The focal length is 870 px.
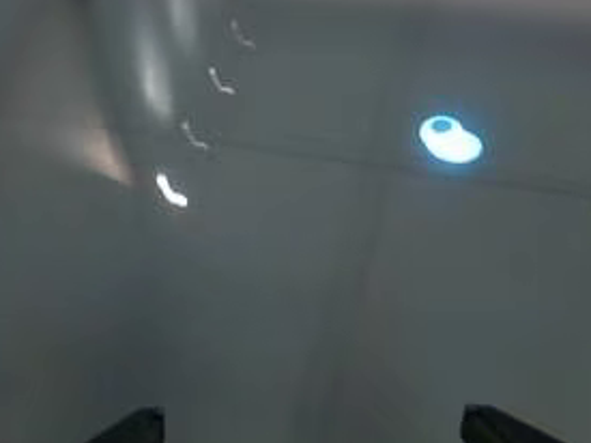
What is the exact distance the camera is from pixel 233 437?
0.829 m

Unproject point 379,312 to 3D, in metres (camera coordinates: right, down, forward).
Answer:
(0.086, 0.095, 0.914)

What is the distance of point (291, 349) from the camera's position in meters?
0.891

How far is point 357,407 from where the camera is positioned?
0.845 metres

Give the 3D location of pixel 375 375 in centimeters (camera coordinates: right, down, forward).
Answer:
(7.8, 15.2, 86.6)

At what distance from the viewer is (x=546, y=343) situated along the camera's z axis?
881 mm

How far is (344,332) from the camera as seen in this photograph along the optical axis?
0.902 m

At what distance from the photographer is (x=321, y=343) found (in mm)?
893

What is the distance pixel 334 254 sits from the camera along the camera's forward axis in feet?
3.188

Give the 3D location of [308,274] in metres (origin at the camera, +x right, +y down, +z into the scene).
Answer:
(0.013, 0.058, 0.955)

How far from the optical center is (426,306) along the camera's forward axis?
917mm

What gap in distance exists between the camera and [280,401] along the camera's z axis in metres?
0.853
